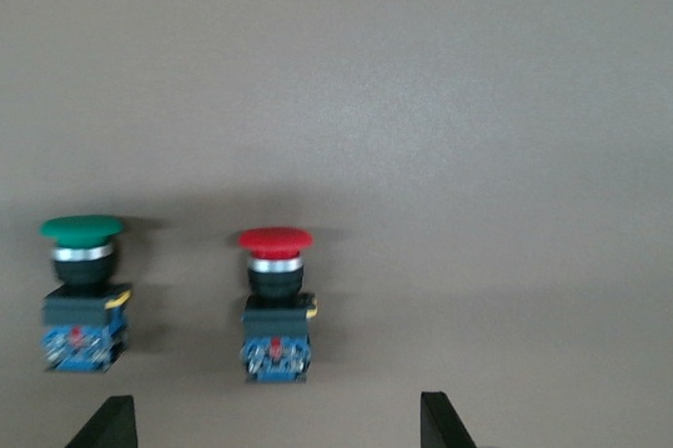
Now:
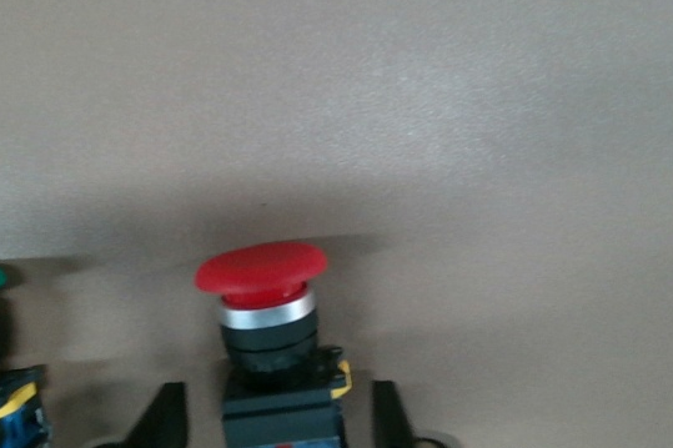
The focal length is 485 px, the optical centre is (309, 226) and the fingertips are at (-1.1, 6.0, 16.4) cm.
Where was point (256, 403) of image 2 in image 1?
[263, 314]
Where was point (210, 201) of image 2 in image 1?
[247, 197]
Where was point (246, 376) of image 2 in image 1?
[259, 298]
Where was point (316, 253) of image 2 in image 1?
[307, 236]
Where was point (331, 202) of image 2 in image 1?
[319, 207]
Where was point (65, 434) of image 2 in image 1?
[138, 327]
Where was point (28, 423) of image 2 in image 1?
[119, 317]
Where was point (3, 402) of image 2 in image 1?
[116, 298]
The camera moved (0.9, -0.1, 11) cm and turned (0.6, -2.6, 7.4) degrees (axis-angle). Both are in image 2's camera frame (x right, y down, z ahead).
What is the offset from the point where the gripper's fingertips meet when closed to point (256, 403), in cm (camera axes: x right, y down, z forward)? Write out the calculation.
In image 1: (263, 314)
Lens distortion: small
With the camera's turn undone = (263, 314) rotated by (-0.6, 2.6, -7.4) degrees = (297, 323)
Parallax in y = 323 - 403 = -80 px
Pixels from centre = 323 - 226 = 97 px
Depth = (focal length * move down - pixels from centre * move ahead) / parallax = (485 * (-0.1) - 97 * 11) / (-80) = (-48.5 - 1067) / (-80) = -1115.5 / (-80) = 13.9 cm
Right of the camera = (x - centre x) * depth / focal length = (256 - 309) * 13.9 / 485 = -1.5 cm
Down from the camera = (y - centre y) * depth / focal length = (403 - 226) * 13.9 / 485 = 5.1 cm
Offset = (right, down, depth) - fingertips = (-1.5, 5.1, 13.9) - (-1.1, 6.0, 16.4) = (-0.4, -0.9, -2.5) cm
If I closed now, would that point be between the fingertips? maybe
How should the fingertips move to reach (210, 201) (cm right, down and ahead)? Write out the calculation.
In image 1: (247, 197)
Lens distortion: small
With the camera's turn undone = (247, 197) rotated by (-0.6, 2.6, -7.4) degrees = (266, 209)
Parallax in x = 266 - 210 = 56 px
Pixels from centre = 266 - 309 = -43 px
Depth = (focal length * move right - pixels from centre * move ahead) / parallax = (485 * 0.9 - (-43) * 11) / 56 = (436.5 - (-473)) / 56 = 909.5 / 56 = 16.2 cm
Right of the camera = (x - centre x) * depth / focal length = (210 - 309) * 16.2 / 485 = -3.3 cm
Down from the camera = (y - centre y) * depth / focal length = (201 - 226) * 16.2 / 485 = -0.8 cm
Offset = (right, down, depth) - fingertips = (-3.3, -0.8, 16.2) - (-1.1, 6.0, 16.4) = (-2.2, -6.8, -0.2) cm
If I closed now, would that point be between the fingertips? no
